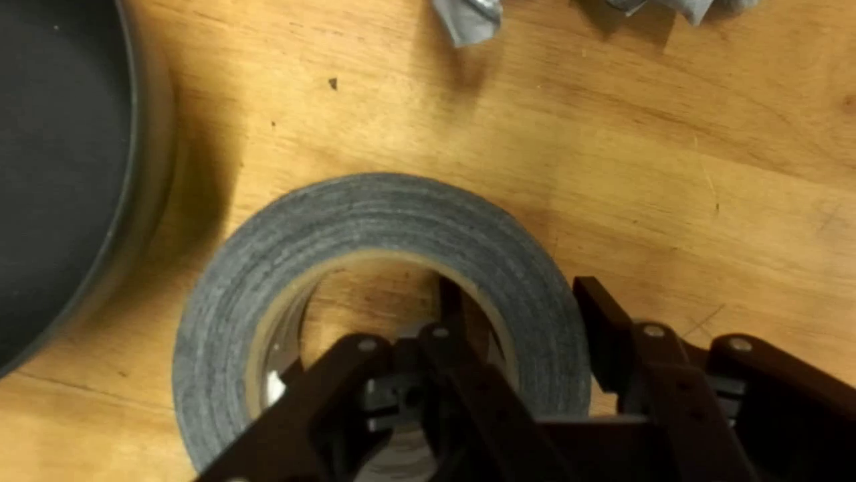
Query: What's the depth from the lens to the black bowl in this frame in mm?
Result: Approx. 187 mm.
